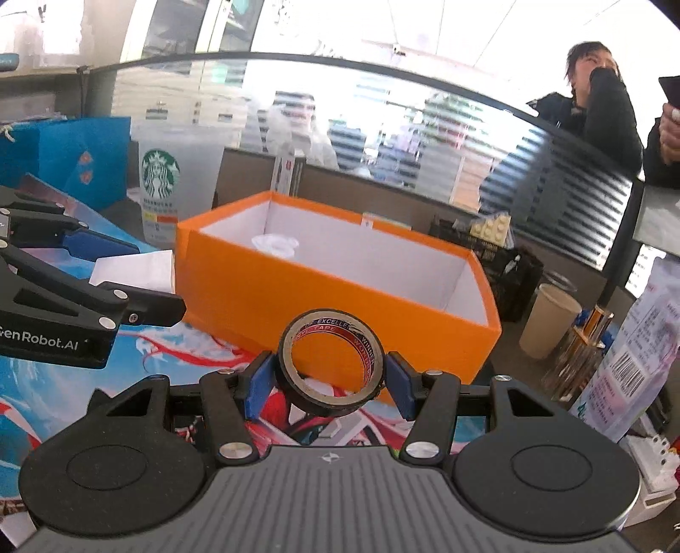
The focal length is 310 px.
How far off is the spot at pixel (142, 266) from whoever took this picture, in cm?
16.1
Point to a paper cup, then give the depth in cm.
(548, 319), 35.7 centimetres
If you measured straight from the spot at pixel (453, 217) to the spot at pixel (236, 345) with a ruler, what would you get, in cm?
44.0
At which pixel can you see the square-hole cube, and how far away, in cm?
Not visible.
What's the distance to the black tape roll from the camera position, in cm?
26.2
